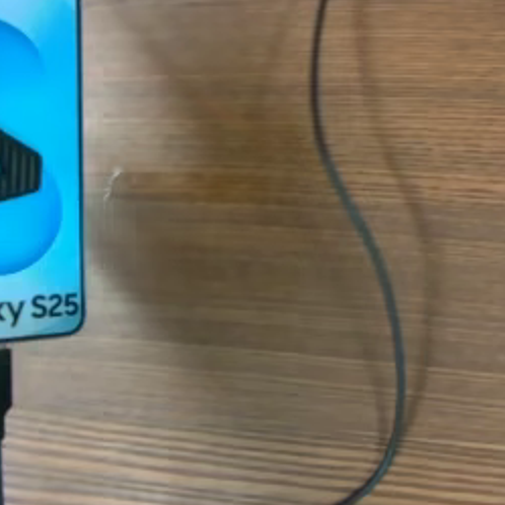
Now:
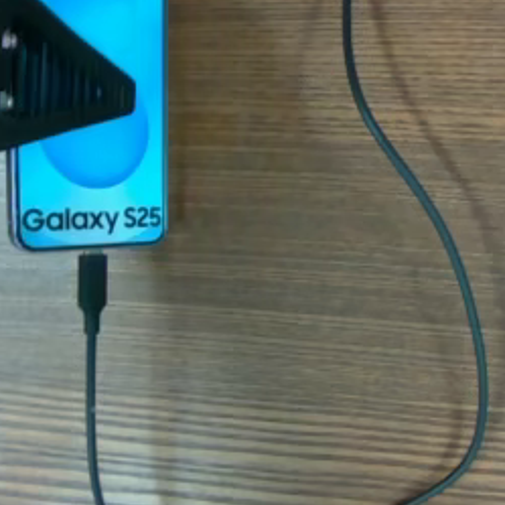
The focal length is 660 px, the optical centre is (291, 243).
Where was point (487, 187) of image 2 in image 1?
[492, 245]
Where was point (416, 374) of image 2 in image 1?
[428, 413]
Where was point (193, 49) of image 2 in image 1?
[232, 119]
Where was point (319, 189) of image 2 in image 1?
[342, 244]
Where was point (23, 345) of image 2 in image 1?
[69, 380]
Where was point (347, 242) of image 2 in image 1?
[367, 292]
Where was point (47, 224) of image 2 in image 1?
moved
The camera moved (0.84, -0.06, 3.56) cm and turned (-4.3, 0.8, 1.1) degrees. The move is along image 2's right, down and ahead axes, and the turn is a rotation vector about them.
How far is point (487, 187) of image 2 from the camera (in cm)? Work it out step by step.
Match in image 1: (492, 245)
Lens distortion: small
Without the rotation = (492, 245) rotated by (4.3, -0.8, -1.1) degrees = (482, 192)
Parallax in x = 482 − 487 = -5 px, too small to triangulate
Depth ≈ 28.9 cm
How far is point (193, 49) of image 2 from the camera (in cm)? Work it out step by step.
Match in image 1: (232, 119)
Lens distortion: small
Without the rotation = (232, 119) rotated by (4.3, -0.8, -1.1) degrees = (219, 68)
Parallax in x = 219 − 193 = 26 px
Pixels from centre = 219 − 291 = -72 px
Depth = (focal length × move right − pixels from centre × move ahead) ÷ parallax = (660 × 0.84 − (-72) × 3.56) ÷ 26 = (554.4 − (-256.32)) ÷ 26 = 810.72 ÷ 26 = 31.2 cm
